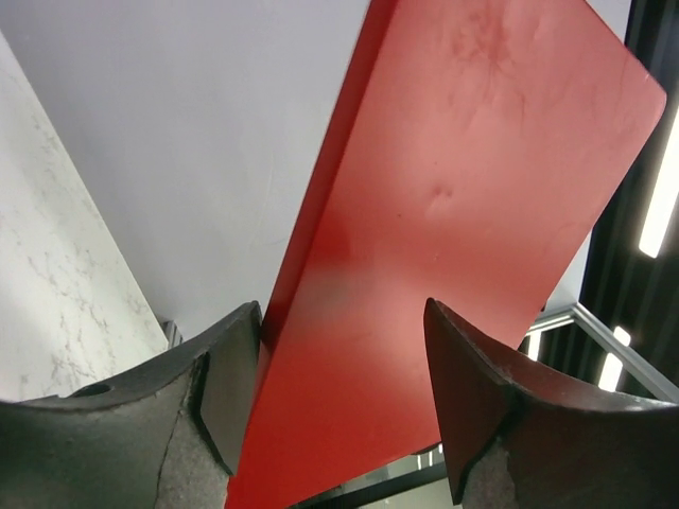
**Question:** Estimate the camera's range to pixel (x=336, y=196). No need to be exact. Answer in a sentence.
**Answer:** Relative to the camera, pixel (x=336, y=196) sits at a depth of 126 mm.

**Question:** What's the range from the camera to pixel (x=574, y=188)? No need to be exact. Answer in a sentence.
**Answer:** From the lens, pixel (x=574, y=188) is about 227 mm away.

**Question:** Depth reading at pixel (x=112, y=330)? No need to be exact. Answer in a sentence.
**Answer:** The camera is separated from pixel (x=112, y=330) by 560 mm.

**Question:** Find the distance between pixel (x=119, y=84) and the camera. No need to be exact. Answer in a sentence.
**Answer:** The camera's distance to pixel (x=119, y=84) comes out to 571 mm.

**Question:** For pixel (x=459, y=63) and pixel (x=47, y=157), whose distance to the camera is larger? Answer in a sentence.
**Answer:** In this photo, of pixel (x=459, y=63) and pixel (x=47, y=157), the more distant one is pixel (x=47, y=157).

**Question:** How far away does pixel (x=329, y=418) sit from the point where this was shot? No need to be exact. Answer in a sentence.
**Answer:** In this image, the depth of pixel (x=329, y=418) is roughly 179 mm.

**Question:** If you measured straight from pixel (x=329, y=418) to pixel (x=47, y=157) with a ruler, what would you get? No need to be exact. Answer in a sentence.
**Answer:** distance from pixel (x=329, y=418) to pixel (x=47, y=157) is roughly 527 mm

